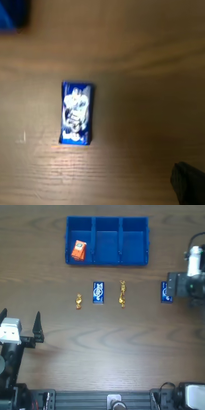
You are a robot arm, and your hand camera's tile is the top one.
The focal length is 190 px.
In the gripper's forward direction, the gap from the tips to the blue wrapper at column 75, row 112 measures 11.8 centimeters.
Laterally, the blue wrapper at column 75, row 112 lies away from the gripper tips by 1.6 centimeters to the left.
